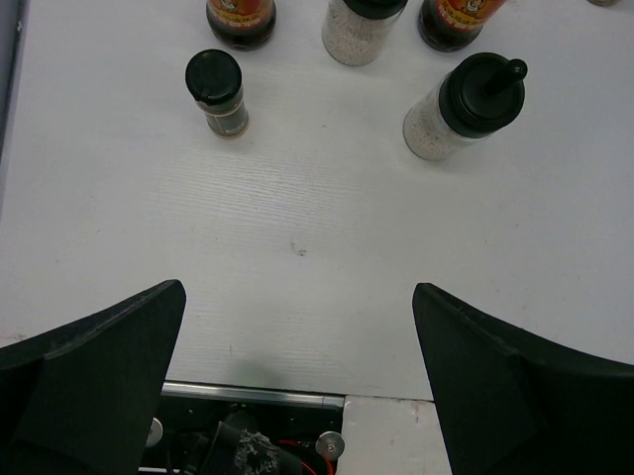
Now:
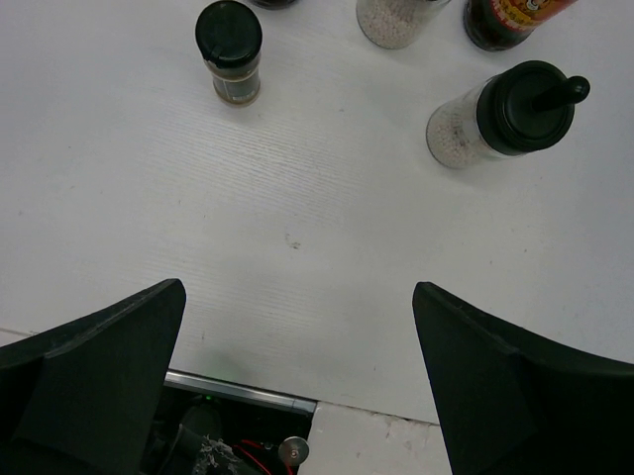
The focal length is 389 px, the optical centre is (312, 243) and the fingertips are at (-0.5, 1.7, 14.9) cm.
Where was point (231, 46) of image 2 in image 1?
[217, 86]
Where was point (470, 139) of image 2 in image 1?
[441, 131]
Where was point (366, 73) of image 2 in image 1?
[340, 91]
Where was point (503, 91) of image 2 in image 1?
[457, 84]
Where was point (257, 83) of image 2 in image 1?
[245, 114]
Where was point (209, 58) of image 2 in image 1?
[200, 99]
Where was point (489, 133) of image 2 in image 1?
[454, 122]
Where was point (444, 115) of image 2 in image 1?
[415, 114]
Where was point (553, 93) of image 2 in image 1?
[500, 77]
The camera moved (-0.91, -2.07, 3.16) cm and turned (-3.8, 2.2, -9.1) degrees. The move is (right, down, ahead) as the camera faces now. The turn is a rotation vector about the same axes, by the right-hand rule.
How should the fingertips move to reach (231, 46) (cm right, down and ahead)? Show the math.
Same point in image 1: (217, 86)
Lens distortion: small
Corrected for the turn = (217, 86) rotated by (3.8, -2.2, 9.1) degrees = (227, 39)
Parallax in y = 39 - 46 = -7 px, too small to triangulate
Depth by eye: about 23.1 cm
Right of the camera: about -4.9 cm
Down from the camera: about -11.9 cm
From the fingertips = (right, down, depth) - fingertips = (-4.9, -11.9, 23.1) - (-0.5, 1.7, 14.9) = (-4.4, -13.6, 8.2) cm
Between the fingers? no
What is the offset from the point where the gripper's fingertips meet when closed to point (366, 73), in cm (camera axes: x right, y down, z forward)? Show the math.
Same point in image 1: (340, 91)
Lens distortion: small
Corrected for the turn = (340, 91) rotated by (3.8, -2.2, 9.1) degrees = (352, 66)
Parallax in x = 352 - 366 = -14 px
Pixels from centre = 352 - 312 = 40 px
Depth = (focal length * move right - pixels from centre * move ahead) / parallax = (389 * (-0.91) - 40 * 3.16) / (-14) = (-353.99 - 126.4) / (-14) = -480.39 / (-14) = 34.3 cm
Right of the camera: about 4.7 cm
Down from the camera: about -15.2 cm
From the fingertips = (right, down, depth) - fingertips = (4.7, -15.2, 34.3) - (-0.5, 1.7, 14.9) = (5.2, -16.9, 19.4) cm
Between the fingers? no
